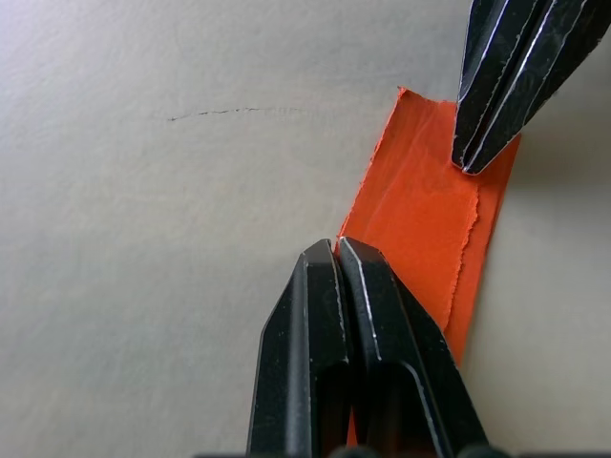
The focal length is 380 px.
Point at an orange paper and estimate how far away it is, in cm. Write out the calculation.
Location: (425, 214)
Endpoints: (354, 204), (489, 240)
Size in pixels = √((489 - 354)² + (240 - 204)²) = 140 px
Actual size ≈ 3.9 cm
Depth = focal length · actual size / size in pixels = 380 · 3.9 / 140 = 10.6 cm
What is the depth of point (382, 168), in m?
0.116
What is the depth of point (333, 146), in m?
0.120
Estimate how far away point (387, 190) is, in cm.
11.3
